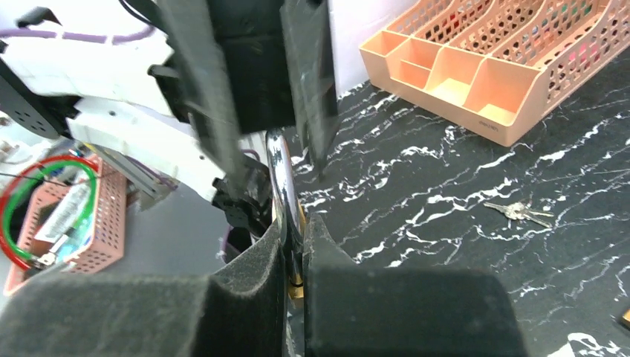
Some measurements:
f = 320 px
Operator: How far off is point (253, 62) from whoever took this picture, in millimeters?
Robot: Approximately 165 millimeters.
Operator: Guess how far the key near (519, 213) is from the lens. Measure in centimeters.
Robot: The depth is 39.2 centimeters.
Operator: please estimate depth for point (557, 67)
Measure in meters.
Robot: The depth is 0.425 meters.
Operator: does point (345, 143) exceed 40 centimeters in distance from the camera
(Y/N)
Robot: Y
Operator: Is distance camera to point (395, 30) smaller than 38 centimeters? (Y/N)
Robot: N
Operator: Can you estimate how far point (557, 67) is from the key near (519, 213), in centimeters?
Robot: Looks like 20.7 centimeters.
